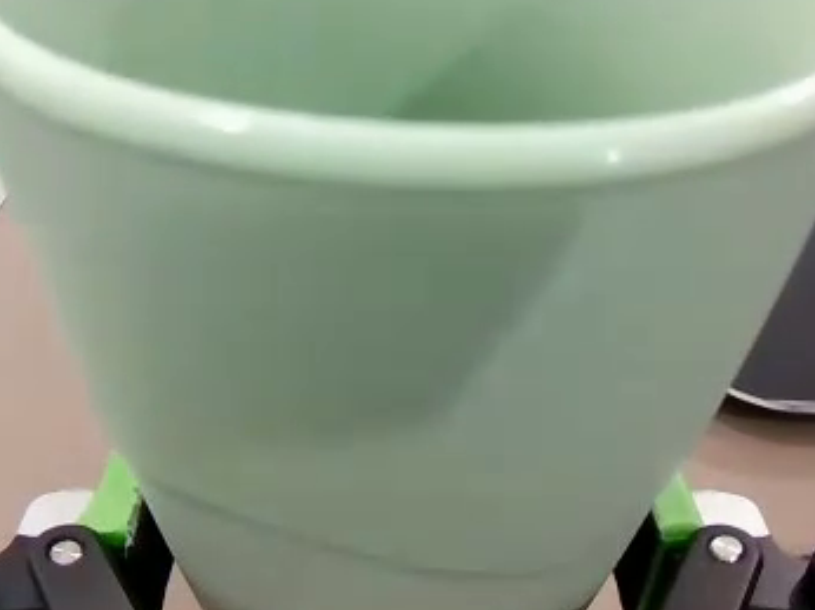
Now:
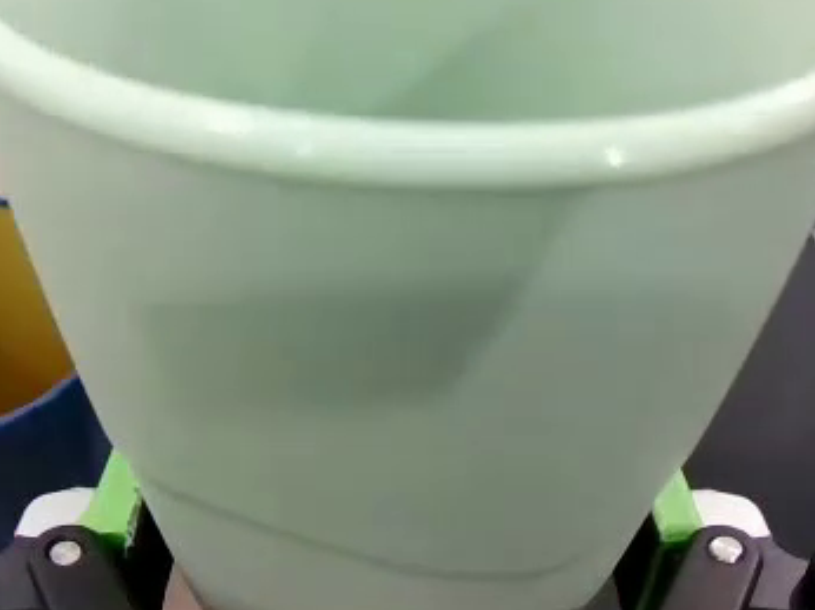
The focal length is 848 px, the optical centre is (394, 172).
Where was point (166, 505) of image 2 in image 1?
on the gripper
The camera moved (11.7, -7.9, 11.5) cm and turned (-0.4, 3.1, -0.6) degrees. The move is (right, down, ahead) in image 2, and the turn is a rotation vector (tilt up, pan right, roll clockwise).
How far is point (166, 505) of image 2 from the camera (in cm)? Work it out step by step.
Same point in image 1: it moves with the camera, so can't triangulate
Depth by eye ≈ 8.2 cm
